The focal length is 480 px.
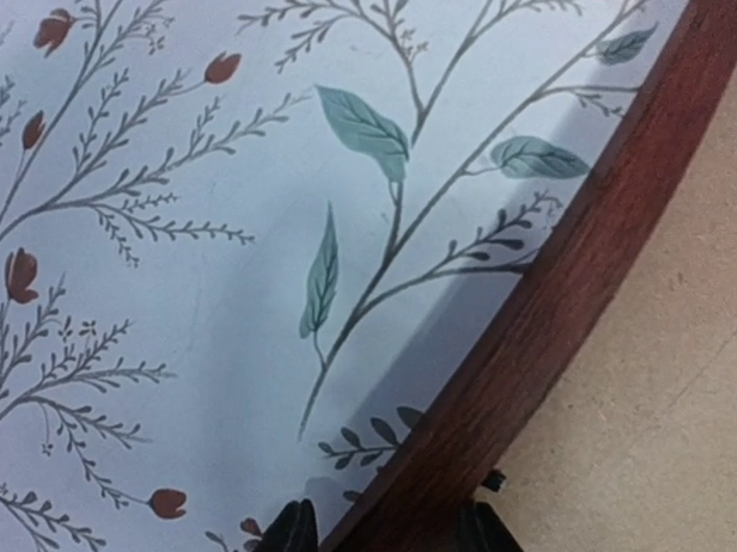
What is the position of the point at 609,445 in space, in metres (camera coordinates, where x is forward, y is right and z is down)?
(0.091, 0.052, 0.037)

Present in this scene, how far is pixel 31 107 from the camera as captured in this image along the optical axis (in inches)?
4.41

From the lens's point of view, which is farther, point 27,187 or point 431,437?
point 27,187

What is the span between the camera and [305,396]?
105 mm

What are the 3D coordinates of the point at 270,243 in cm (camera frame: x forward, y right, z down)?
(10.6, -2.2, -0.7)

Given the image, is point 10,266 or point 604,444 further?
point 10,266

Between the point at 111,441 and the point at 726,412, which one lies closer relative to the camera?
the point at 726,412

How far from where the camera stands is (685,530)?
3.47 inches

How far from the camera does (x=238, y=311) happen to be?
0.106m

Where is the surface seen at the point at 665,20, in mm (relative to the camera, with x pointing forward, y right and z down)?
(98, 78, -68)

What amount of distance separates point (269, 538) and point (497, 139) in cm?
9.4

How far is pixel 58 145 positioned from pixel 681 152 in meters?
0.155

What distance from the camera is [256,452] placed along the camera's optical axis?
10.6 centimetres

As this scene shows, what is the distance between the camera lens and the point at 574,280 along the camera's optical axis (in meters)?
0.087

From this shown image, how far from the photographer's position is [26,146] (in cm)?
11.2

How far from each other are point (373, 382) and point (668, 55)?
10.3 cm

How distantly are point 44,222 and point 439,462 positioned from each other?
0.385 feet

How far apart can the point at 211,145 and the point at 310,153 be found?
0.024 metres

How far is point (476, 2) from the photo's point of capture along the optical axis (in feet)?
0.335

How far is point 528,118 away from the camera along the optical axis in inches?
3.98

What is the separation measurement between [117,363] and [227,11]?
0.093 metres
